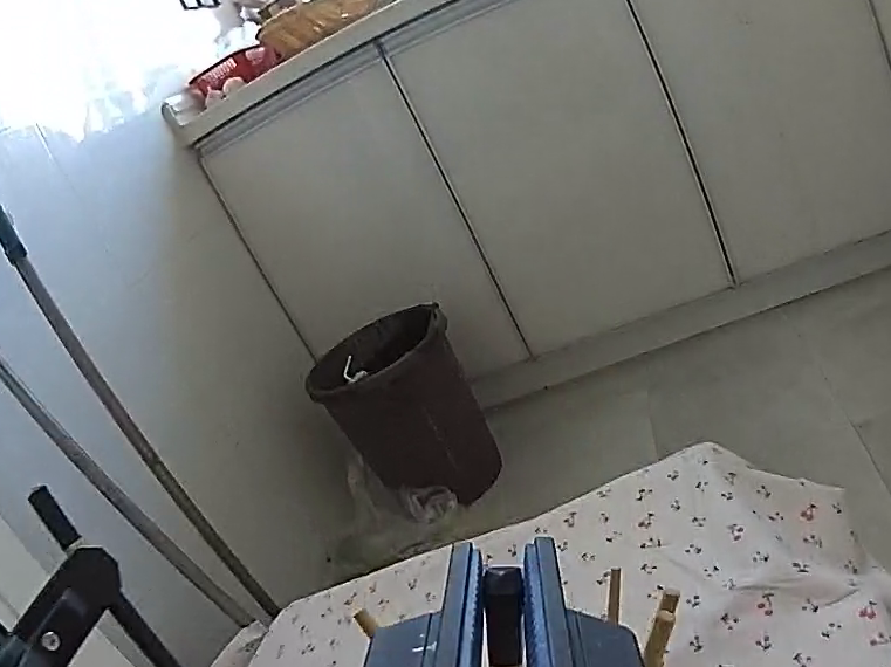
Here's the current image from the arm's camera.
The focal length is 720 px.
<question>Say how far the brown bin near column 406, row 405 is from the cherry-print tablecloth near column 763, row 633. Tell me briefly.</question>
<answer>74.5 cm or so.</answer>
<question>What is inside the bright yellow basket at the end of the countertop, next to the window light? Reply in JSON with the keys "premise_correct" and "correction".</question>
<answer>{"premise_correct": false, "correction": "The basket at the end of the countertop is red, not bright yellow."}</answer>
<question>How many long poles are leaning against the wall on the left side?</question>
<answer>Two poles</answer>
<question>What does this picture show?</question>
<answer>A tilted view of a room shows a dark bin standing on a tiled floor beside pale cabinets, with poles against the wall on the left and a patterned cloth and blue gripper jaws in the foreground.</answer>
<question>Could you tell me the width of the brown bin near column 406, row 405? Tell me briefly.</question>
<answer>Something like 22.0 cm.</answer>
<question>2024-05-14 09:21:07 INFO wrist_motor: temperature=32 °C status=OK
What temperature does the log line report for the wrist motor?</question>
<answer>The log reports a wrist motor temperature of 32 °C.</answer>
